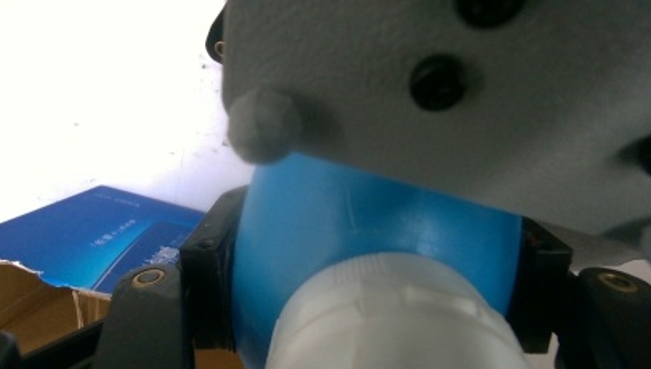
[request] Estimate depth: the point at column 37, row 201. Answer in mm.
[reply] The point at column 37, row 201 sits about 379 mm away.
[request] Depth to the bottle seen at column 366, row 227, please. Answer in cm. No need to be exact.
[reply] I'd estimate 7 cm.
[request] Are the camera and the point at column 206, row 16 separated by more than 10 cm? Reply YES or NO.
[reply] YES.
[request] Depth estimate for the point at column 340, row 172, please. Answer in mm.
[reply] Roughly 70 mm from the viewpoint.
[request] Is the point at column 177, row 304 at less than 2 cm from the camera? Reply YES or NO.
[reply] NO.
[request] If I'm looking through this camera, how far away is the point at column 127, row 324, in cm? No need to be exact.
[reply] I'd estimate 6 cm.
